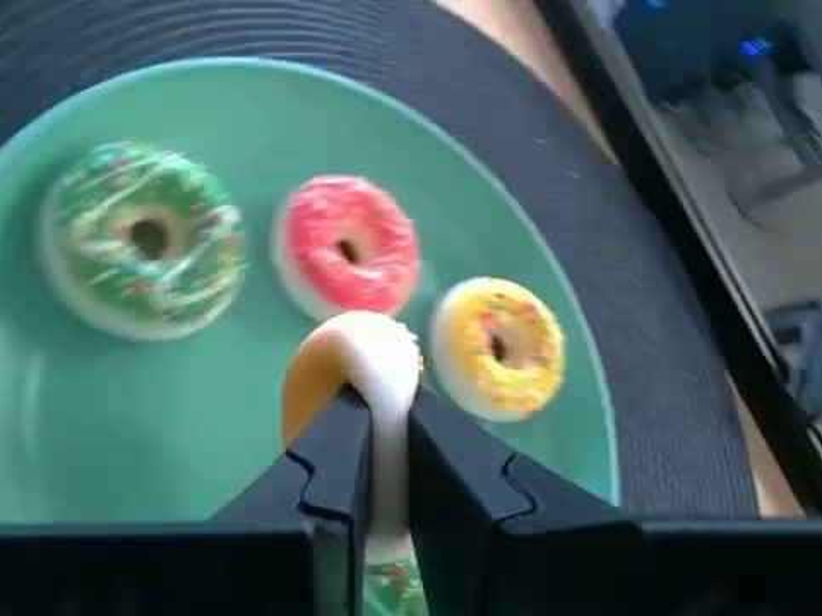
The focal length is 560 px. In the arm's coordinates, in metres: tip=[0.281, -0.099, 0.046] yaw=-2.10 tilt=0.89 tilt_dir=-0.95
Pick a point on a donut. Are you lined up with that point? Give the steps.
Donut: pixel (353, 370)
Going straight down, the gripper lands at: (284, 451)
Error right in the picture ≈ -0.012 m (measured in the arm's xy plane; from this camera angle, the point appears right of the landing spot)
Error up in the picture ≈ 0.003 m
Picture right, in the arm's axes = (cos(yaw), sin(yaw)) = (cos(-2.10), sin(-2.10)) = (-0.505, -0.863)
Picture up, in the arm's axes = (-sin(yaw), cos(yaw)) = (0.863, -0.505)
Move = error right × picture right + error up × picture up = -0.012 × (-0.505, -0.863) + 0.003 × (0.863, -0.505) = (0.009, 0.009) m
Goal = tip + move = (0.281, -0.099) + (0.009, 0.009) = (0.290, -0.090) m
Distance to move = √(0.009² + 0.009²) = 0.013 m
Lined up (within 0.02 m)? 0.013 < 0.02, so yes
